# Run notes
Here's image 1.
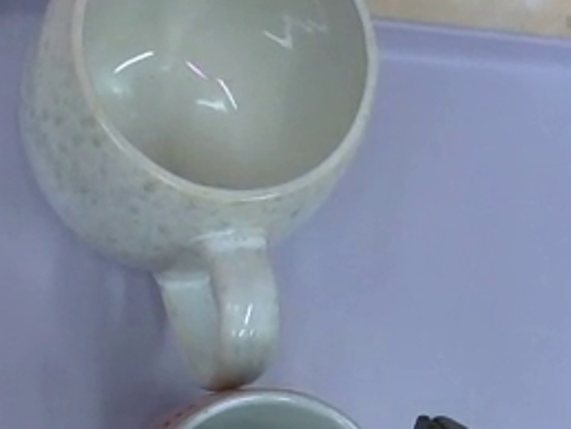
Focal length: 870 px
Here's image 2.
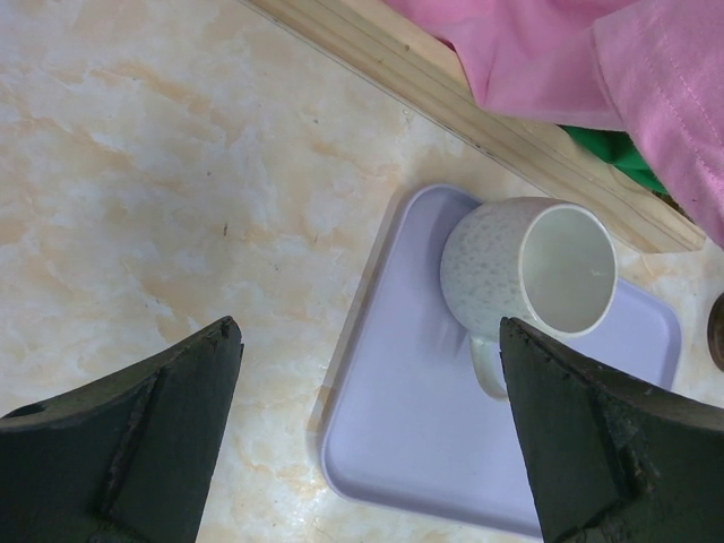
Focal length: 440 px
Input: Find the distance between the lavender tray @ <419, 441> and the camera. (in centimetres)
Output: 30.9
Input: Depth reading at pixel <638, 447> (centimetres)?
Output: 7.1
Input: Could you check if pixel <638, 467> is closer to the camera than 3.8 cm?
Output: nope
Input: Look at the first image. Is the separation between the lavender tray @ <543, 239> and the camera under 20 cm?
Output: nope
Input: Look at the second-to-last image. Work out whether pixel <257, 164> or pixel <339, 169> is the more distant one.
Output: pixel <257, 164>
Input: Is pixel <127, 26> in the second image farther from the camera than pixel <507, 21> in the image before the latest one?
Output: nope
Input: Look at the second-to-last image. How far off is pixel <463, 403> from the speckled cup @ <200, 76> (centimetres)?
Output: 14.9
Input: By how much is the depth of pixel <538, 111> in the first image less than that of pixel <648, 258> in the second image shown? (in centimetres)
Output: 5.4
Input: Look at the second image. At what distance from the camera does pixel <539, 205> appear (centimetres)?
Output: 25.3
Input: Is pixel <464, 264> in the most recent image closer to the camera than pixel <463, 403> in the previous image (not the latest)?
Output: yep
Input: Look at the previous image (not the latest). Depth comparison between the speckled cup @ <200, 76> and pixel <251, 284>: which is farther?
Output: speckled cup @ <200, 76>
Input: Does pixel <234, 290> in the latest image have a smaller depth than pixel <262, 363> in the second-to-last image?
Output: nope
